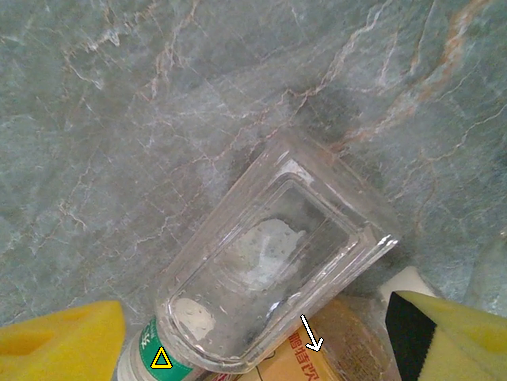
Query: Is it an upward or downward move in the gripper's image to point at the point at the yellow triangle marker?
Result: down
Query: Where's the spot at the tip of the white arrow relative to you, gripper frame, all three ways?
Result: 26mm right, 40mm down and 16mm forward
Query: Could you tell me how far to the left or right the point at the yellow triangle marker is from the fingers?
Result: 44mm left
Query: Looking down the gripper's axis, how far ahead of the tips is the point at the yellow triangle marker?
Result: 30mm
